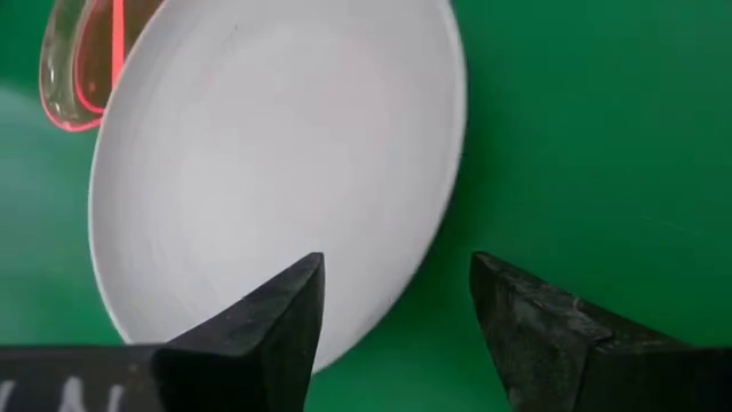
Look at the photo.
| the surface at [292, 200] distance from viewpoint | 6.5 in. |
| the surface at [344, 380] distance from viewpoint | 5.6 in. |
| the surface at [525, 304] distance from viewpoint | 3.1 in. |
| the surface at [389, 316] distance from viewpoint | 5.5 in. |
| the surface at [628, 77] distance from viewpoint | 4.7 in. |
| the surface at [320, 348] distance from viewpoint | 5.1 in. |
